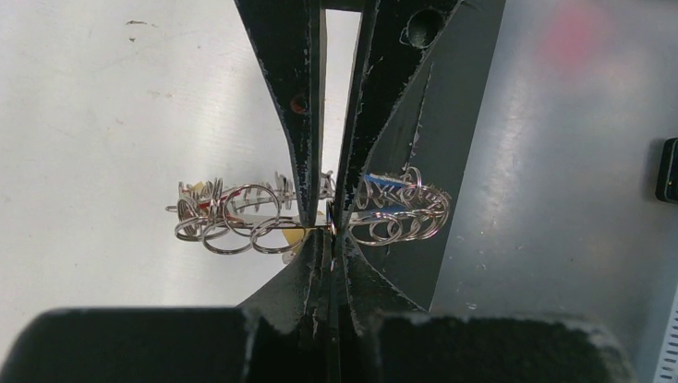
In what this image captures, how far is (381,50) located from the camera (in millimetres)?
94

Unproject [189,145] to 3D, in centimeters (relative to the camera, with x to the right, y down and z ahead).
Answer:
(-14.6, -4.5, 39.2)

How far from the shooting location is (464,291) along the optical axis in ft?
1.50

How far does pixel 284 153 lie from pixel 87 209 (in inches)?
7.69

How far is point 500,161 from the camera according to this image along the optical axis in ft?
1.50

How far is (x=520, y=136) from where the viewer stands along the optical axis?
18.04 inches

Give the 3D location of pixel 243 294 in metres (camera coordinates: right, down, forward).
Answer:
(-0.098, 0.106, 0.412)

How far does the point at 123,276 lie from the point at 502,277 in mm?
409

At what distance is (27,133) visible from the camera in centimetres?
36.5

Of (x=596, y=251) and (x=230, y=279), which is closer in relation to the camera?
(x=230, y=279)

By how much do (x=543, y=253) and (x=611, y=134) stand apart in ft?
0.55

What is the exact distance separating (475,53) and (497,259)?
23.4 centimetres

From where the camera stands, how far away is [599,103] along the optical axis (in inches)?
18.69

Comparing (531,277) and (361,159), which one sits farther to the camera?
(531,277)

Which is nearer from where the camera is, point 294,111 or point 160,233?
point 294,111

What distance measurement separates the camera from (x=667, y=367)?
0.52m

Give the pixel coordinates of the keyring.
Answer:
[248,218]

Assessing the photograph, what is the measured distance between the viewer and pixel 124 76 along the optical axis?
0.38m
